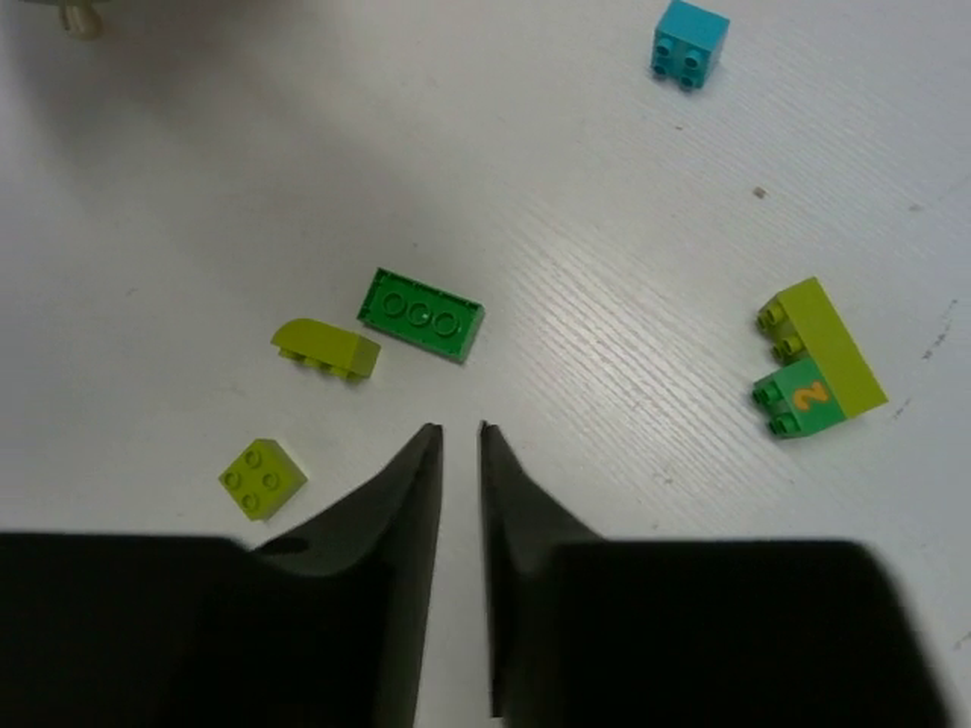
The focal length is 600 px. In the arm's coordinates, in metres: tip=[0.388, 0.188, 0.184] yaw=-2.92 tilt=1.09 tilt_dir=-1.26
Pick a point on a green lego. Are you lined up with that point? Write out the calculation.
Green lego: pixel (433, 319)
Spot straight below the gripper: (530, 466)
Error right in the picture ~ -0.052 m
Error up in the picture ~ 0.079 m
Picture right, in the arm's axes = (cos(yaw), sin(yaw)) = (cos(-2.92), sin(-2.92)) = (-0.976, -0.220)
Picture up, in the arm's axes = (-sin(yaw), cos(yaw)) = (0.220, -0.976)
Move = error right * picture right + error up * picture up = -0.052 * (-0.976, -0.220) + 0.079 * (0.220, -0.976) = (0.068, -0.066) m
New position = tip + move = (0.388, 0.188) + (0.068, -0.066) = (0.456, 0.122) m
Length of the move = sqrt(0.068**2 + (-0.066)**2) = 0.095 m
Lined up (within 0.02 m)? 0.095 >= 0.02, so no
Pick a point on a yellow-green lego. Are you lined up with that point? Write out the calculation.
Yellow-green lego: pixel (261, 478)
Spot straight below the gripper: (530, 466)
Error right in the picture ~ -0.141 m
Error up in the picture ~ -0.007 m
Picture right, in the arm's axes = (cos(yaw), sin(yaw)) = (cos(-2.92), sin(-2.92)) = (-0.976, -0.220)
Picture up, in the arm's axes = (-sin(yaw), cos(yaw)) = (0.220, -0.976)
Move = error right * picture right + error up * picture up = -0.141 * (-0.976, -0.220) + (-0.007) * (0.220, -0.976) = (0.136, 0.038) m
New position = tip + move = (0.388, 0.188) + (0.136, 0.038) = (0.524, 0.226) m
Length of the move = sqrt(0.136**2 + 0.038**2) = 0.141 m
Lined up (within 0.02 m)? 0.141 >= 0.02, so no
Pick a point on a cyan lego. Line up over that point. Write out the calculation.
Cyan lego: pixel (689, 34)
Spot straight below the gripper: (530, 466)
Error right in the picture ~ 0.087 m
Error up in the picture ~ 0.212 m
Picture right, in the arm's axes = (cos(yaw), sin(yaw)) = (cos(-2.92), sin(-2.92)) = (-0.976, -0.220)
Picture up, in the arm's axes = (-sin(yaw), cos(yaw)) = (0.220, -0.976)
Move = error right * picture right + error up * picture up = 0.087 * (-0.976, -0.220) + 0.212 * (0.220, -0.976) = (-0.038, -0.226) m
New position = tip + move = (0.388, 0.188) + (-0.038, -0.226) = (0.350, -0.038) m
Length of the move = sqrt((-0.038)**2 + (-0.226)**2) = 0.229 m
Lined up before the move (within 0.02 m)? 0.229 >= 0.02, so no
